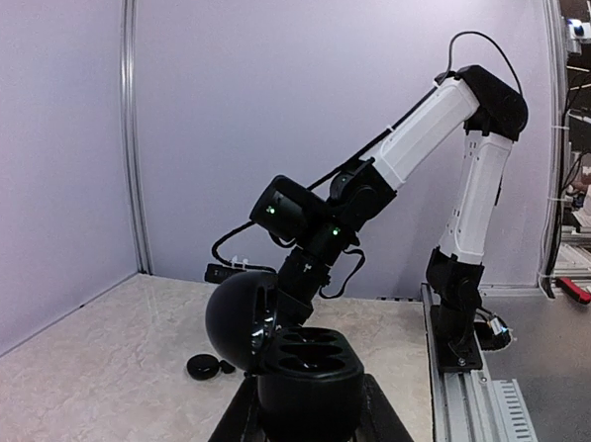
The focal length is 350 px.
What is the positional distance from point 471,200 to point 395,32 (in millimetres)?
402

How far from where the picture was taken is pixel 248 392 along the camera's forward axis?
8.4cm

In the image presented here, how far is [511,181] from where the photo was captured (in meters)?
0.635

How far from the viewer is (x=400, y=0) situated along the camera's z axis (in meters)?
0.605

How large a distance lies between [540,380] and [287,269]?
1.321 ft

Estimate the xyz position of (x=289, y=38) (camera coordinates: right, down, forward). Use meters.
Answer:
(-0.014, -0.397, 0.689)

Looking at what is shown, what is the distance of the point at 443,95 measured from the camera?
398mm

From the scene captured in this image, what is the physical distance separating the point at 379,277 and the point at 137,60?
2.706ft

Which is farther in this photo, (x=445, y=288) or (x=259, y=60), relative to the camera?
(x=259, y=60)

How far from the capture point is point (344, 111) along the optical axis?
700 mm

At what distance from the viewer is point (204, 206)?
844 mm

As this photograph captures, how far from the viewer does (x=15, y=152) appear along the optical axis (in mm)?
522

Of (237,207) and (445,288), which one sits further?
(237,207)

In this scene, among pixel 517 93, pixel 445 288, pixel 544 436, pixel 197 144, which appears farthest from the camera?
pixel 197 144

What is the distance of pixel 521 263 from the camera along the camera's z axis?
26.23 inches

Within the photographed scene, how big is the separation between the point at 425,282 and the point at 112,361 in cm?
64.7

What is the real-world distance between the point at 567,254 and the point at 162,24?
1.296 metres

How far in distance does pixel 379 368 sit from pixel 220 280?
0.264m

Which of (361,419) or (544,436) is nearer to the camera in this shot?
(361,419)

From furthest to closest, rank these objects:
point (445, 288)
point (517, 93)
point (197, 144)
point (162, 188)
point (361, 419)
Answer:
point (162, 188) > point (197, 144) > point (445, 288) > point (517, 93) > point (361, 419)

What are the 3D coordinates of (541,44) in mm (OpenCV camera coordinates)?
(517, -370, 541)

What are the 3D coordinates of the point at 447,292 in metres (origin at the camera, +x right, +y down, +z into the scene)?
(0.223, 0.105, 0.474)

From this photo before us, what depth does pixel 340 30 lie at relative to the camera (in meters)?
0.657
